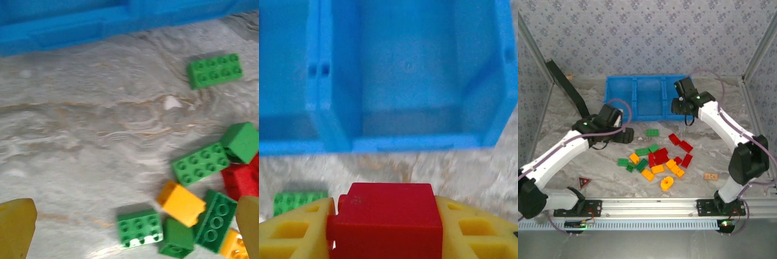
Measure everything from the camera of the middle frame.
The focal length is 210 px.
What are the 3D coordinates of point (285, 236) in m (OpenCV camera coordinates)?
(-0.032, 0.033, 0.063)

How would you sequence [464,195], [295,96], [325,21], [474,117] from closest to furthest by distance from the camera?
[325,21] < [474,117] < [464,195] < [295,96]

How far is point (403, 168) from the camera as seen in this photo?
0.862ft

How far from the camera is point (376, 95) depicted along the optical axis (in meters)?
0.274

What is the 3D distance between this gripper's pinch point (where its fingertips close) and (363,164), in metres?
0.177

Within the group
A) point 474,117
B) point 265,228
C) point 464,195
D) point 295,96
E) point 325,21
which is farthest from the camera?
point 295,96

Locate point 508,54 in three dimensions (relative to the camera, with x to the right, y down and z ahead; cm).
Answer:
(8.7, -5.4, 15.5)

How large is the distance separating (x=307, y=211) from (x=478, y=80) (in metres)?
0.188

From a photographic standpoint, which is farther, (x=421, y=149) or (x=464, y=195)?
(x=464, y=195)

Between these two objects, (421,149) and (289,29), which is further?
(289,29)

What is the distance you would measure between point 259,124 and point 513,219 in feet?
1.125

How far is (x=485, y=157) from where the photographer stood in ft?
0.841

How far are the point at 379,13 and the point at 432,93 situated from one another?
0.134 m

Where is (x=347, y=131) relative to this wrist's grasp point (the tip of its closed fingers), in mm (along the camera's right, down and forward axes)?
(-38, -34, 112)

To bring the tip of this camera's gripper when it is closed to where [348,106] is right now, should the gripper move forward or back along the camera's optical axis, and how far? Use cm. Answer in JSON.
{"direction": "forward", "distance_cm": 12.1}

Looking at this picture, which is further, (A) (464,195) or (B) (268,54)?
(B) (268,54)

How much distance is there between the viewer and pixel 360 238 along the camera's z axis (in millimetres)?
66

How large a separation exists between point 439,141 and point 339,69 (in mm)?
117

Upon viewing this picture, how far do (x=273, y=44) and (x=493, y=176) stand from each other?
0.344 metres

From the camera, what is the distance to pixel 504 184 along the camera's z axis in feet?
0.822

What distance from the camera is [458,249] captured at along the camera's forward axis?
5.7cm

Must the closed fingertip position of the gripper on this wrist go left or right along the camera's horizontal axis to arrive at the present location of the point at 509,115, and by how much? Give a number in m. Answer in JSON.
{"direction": "right", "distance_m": 0.092}

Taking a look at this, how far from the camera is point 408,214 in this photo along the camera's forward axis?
0.069 metres

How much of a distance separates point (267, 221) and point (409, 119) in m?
0.213

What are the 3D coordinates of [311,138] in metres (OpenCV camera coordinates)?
(-0.103, 0.011, 0.275)

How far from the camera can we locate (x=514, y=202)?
9.73 inches

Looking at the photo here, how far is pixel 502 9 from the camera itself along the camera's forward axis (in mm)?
161
